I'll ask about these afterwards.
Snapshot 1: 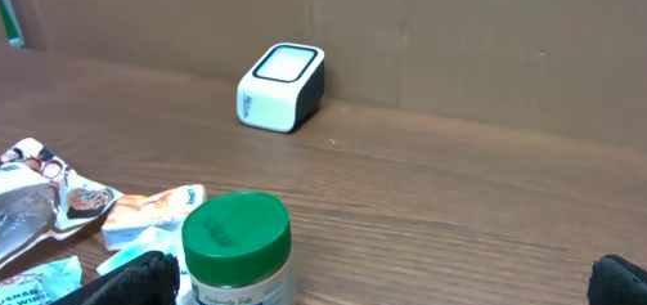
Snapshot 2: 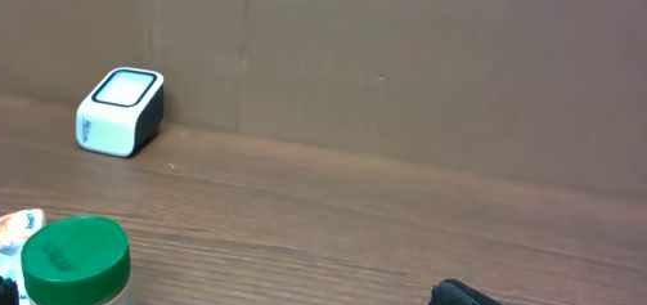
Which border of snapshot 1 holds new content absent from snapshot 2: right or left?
left
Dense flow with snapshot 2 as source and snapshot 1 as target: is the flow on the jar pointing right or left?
right
